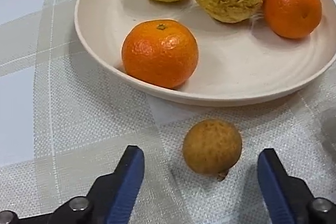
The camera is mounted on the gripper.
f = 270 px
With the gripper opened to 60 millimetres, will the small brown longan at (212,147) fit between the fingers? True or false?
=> True.
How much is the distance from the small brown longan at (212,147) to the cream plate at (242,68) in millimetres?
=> 84 millimetres.
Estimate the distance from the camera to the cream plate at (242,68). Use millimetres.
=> 196 millimetres.
